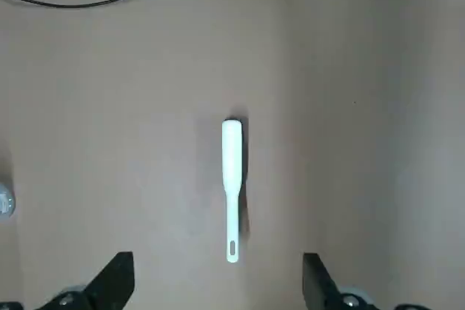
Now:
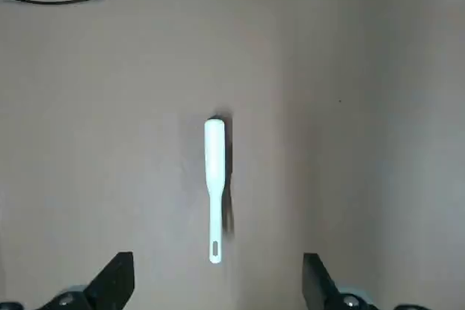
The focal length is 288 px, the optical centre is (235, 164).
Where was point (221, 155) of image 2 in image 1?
[238, 155]
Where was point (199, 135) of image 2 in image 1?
[216, 136]
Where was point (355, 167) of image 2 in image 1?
[369, 168]
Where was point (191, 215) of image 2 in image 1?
[207, 215]
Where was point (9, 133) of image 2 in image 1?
[28, 134]
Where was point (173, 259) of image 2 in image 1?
[189, 259]
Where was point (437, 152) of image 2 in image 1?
[452, 152]
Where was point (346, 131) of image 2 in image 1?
[361, 132]
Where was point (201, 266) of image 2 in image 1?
[216, 266]
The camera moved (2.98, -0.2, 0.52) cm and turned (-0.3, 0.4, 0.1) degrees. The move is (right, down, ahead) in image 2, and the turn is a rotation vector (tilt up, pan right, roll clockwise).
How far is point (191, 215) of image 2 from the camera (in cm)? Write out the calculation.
Same point in image 1: (207, 215)
Lens distortion: small
Without the rotation = (207, 215) rotated by (0.3, -0.4, -0.1) degrees = (205, 214)
Disparity in x = 205 − 191 = 14 px
Pixels from centre = 205 − 235 = -30 px
Depth = (focal length × move right − pixels from centre × move ahead) / disparity = (288 × 2.98 − (-30) × 0.52) / 14 = (858.24 − (-15.6)) / 14 = 873.84 / 14 = 62.4 cm
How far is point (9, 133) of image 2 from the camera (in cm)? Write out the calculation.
Same point in image 1: (28, 134)
Lens distortion: small
Without the rotation = (28, 134) rotated by (0.3, -0.4, -0.1) degrees = (25, 133)
Disparity in x = 25 − 9 = 16 px
Pixels from centre = 25 − 235 = -210 px
Depth = (focal length × move right − pixels from centre × move ahead) / disparity = (288 × 2.98 − (-210) × 0.52) / 16 = (858.24 − (-109.2)) / 16 = 967.44 / 16 = 60.5 cm
